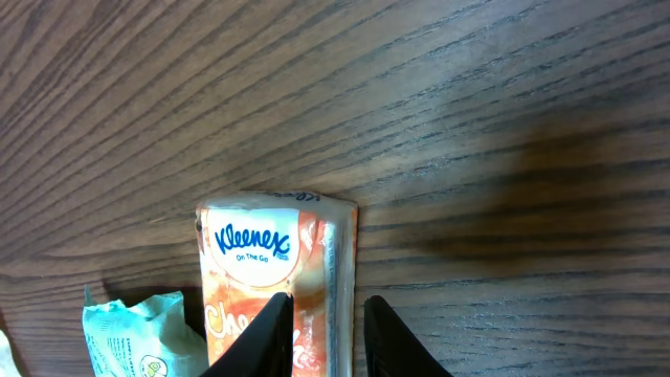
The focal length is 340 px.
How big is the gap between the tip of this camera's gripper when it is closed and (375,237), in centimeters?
3.2

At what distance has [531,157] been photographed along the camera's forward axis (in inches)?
3.69

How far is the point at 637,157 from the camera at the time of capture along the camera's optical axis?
0.084 metres

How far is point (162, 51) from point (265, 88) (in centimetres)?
5.3

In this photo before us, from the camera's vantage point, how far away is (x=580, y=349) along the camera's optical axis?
98 millimetres

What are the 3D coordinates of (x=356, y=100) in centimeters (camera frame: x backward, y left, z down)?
(-11.1, -0.8, -2.8)

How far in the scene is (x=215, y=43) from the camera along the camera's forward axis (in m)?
0.129

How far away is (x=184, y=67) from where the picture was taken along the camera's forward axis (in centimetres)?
13.7

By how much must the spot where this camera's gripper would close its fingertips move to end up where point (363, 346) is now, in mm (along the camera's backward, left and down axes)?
(-33, -12, 25)

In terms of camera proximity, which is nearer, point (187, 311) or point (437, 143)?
point (437, 143)

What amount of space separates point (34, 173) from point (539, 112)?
0.254 m

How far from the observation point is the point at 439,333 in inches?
4.52

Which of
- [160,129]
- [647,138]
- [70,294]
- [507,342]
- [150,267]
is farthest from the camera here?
[70,294]

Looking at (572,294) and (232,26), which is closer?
(572,294)

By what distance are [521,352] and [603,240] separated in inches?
1.66

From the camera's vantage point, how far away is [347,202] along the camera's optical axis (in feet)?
0.385

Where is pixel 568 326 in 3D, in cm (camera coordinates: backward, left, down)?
(-9.8, -6.9, 4.1)

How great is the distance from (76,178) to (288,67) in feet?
0.468

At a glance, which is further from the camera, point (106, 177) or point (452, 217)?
point (106, 177)

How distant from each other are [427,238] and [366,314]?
0.035 meters

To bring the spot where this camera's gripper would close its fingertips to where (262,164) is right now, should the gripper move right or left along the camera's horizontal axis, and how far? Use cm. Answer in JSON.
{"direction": "left", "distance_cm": 2.7}

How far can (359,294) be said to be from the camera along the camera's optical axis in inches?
4.90

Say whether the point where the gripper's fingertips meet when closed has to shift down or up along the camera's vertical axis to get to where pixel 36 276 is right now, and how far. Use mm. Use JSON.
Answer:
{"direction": "down", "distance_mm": 24}

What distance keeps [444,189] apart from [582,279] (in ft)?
0.147

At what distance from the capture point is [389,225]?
0.375 feet

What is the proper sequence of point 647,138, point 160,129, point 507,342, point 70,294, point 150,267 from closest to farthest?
point 647,138, point 507,342, point 160,129, point 150,267, point 70,294

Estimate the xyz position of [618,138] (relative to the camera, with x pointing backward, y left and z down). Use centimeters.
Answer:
(-8.5, -7.2, -1.2)
